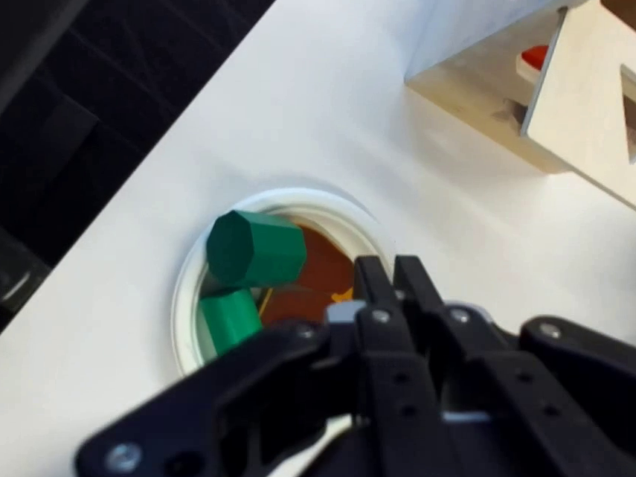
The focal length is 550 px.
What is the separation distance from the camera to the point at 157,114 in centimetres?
107.4

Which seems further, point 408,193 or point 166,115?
point 166,115

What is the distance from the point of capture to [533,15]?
27.7 cm

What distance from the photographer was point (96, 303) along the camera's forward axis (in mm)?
300

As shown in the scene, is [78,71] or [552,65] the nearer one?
[552,65]

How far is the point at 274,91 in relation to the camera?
34.6 centimetres

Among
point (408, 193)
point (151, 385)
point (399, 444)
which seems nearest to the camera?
point (399, 444)

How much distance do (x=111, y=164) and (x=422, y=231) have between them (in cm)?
81.5

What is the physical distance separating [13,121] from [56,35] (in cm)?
96.6

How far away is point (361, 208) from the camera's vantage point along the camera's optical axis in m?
0.351

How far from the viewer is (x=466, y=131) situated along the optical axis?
0.404 m

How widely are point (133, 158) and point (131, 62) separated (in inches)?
7.65

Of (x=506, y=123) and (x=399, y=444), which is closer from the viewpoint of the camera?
(x=399, y=444)

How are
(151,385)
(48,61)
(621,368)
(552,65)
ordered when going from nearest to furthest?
1. (621,368)
2. (552,65)
3. (151,385)
4. (48,61)

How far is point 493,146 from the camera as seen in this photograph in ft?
1.356

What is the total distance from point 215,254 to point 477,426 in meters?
0.217

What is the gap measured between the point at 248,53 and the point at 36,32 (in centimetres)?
19.7

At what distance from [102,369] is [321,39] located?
0.247 metres

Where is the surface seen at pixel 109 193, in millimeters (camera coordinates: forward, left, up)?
(1032, 403, 86)

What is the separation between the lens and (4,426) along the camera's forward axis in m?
0.281

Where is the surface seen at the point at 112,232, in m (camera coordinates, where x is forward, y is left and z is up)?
(0.304, 0.117, 0.003)

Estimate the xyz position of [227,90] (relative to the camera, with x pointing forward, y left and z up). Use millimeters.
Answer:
(334, 56, 92)

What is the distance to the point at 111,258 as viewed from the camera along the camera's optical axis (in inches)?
11.96
